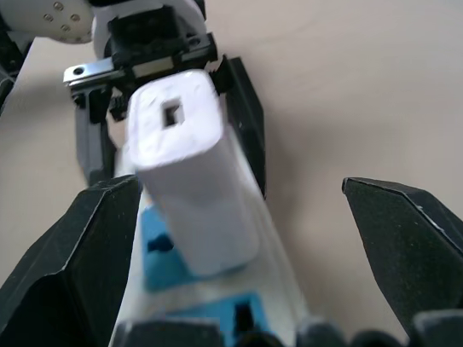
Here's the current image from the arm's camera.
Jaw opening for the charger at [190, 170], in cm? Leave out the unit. 2.8
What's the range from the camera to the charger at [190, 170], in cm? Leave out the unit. 9.4
